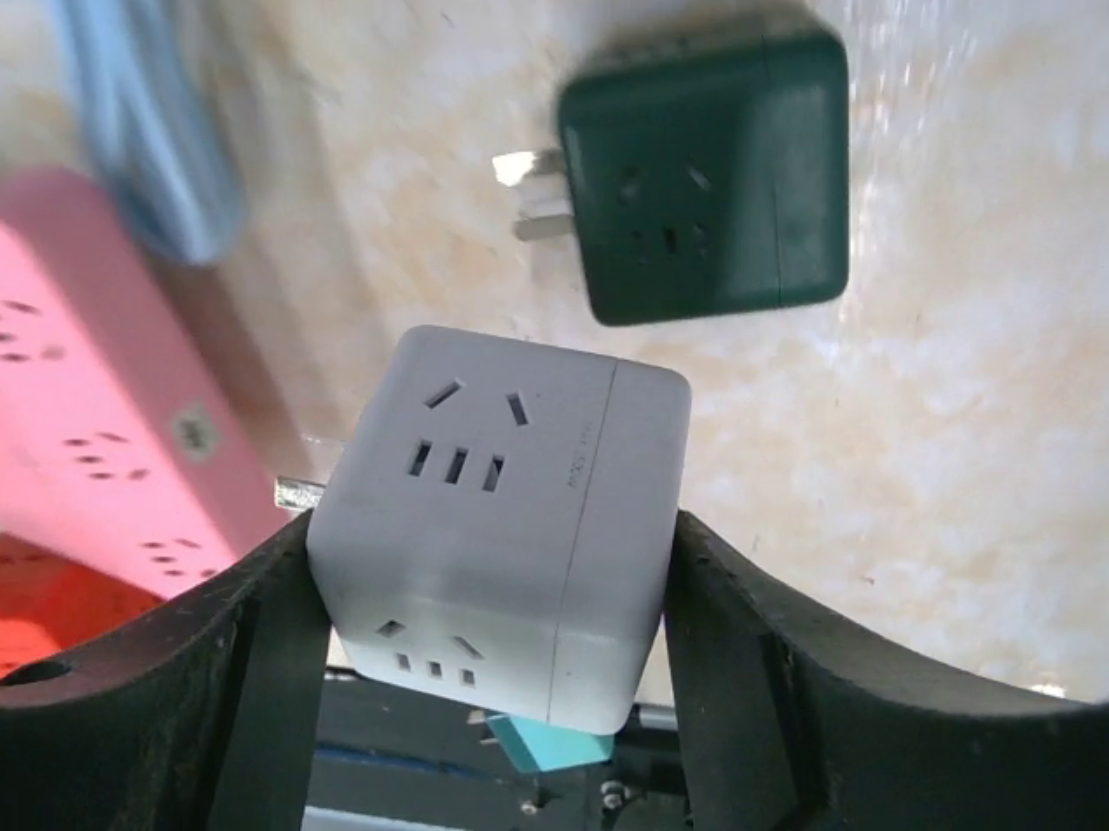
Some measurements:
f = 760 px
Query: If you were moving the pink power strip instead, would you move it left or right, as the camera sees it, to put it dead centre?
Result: right
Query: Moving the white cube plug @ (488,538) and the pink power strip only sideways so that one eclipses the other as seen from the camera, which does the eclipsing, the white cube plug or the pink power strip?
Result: the white cube plug
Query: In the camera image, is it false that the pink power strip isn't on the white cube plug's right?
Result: no
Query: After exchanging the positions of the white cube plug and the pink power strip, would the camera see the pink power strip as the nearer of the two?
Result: yes
